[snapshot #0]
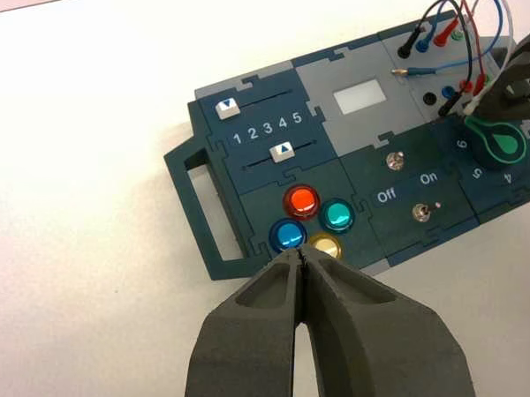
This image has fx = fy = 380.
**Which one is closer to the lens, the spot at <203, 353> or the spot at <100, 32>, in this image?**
the spot at <203, 353>

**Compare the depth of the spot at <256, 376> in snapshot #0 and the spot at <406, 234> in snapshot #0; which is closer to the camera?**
the spot at <256, 376> in snapshot #0

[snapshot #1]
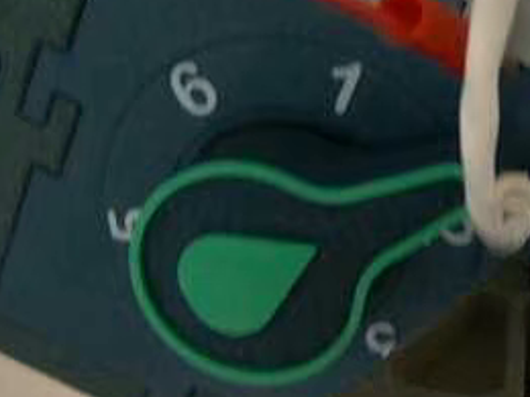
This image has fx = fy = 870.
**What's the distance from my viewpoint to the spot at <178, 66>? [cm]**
around 16.2cm

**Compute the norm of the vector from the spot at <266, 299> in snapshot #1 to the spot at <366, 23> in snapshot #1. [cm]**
around 5.0cm

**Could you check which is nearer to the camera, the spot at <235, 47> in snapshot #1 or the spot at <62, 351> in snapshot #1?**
the spot at <235, 47> in snapshot #1

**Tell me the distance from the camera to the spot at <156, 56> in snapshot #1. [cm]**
around 16.3cm

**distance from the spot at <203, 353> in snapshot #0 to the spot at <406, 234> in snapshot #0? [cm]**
around 30.0cm

